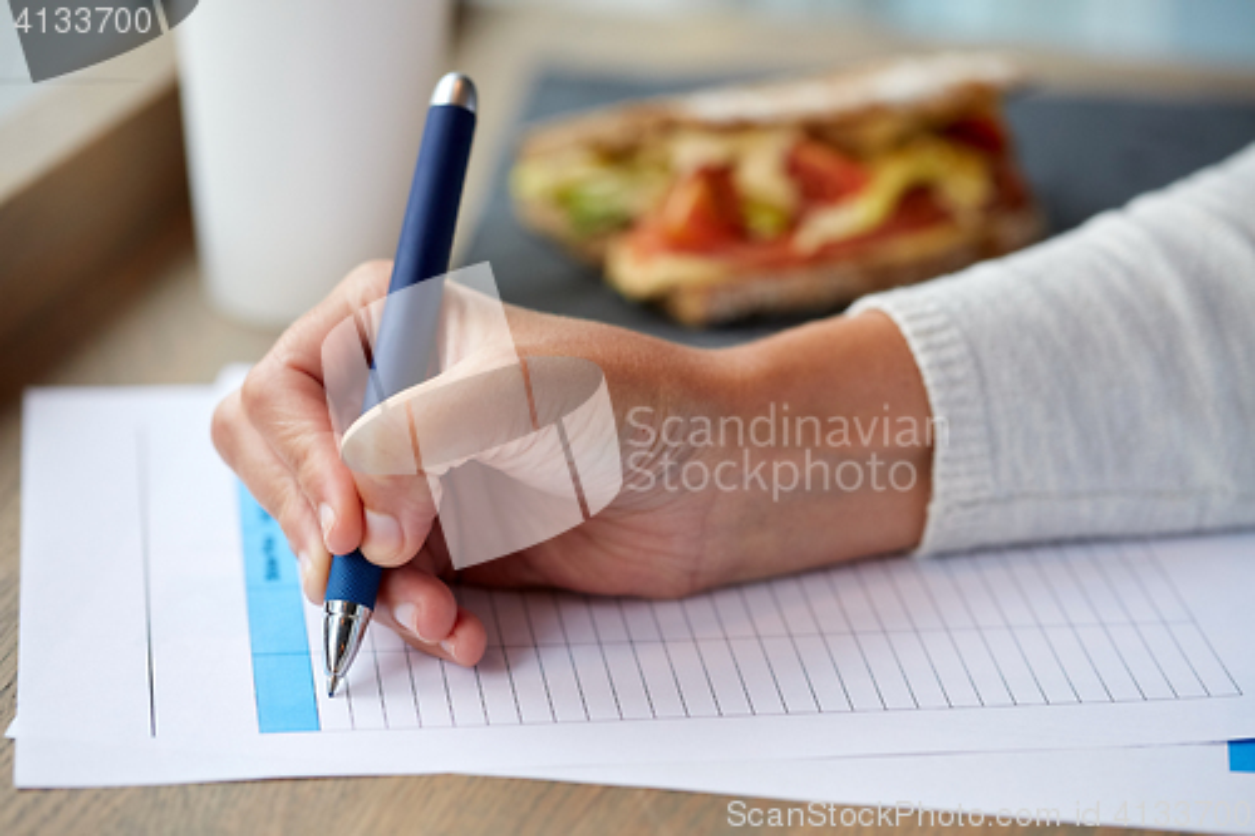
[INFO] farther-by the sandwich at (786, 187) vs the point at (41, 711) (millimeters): 224
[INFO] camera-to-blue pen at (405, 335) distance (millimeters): 368
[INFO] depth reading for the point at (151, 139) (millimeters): 563
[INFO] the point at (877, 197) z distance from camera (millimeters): 571
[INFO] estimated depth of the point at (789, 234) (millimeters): 564
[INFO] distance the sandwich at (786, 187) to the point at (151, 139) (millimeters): 205
